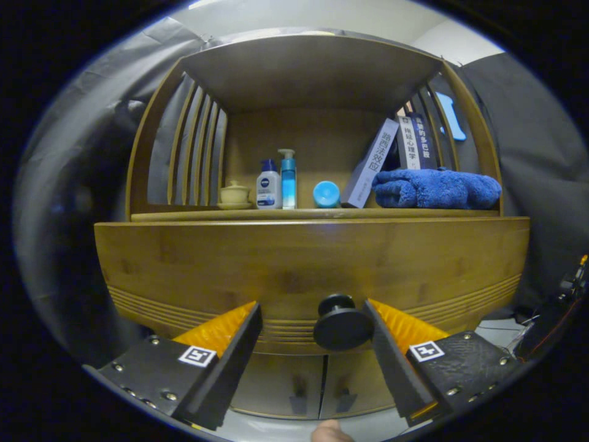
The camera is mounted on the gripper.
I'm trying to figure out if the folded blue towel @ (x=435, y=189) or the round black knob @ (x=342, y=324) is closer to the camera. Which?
Looks like the round black knob.
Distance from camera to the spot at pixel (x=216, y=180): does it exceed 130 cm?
no
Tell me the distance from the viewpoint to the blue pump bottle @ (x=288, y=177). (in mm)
480 mm.
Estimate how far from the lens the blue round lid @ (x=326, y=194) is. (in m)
I'd estimate 0.226 m.
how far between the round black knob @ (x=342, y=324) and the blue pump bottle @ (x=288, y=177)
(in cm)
Estimated: 42.0 cm.
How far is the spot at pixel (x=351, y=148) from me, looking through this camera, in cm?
Maybe 54.0 cm.
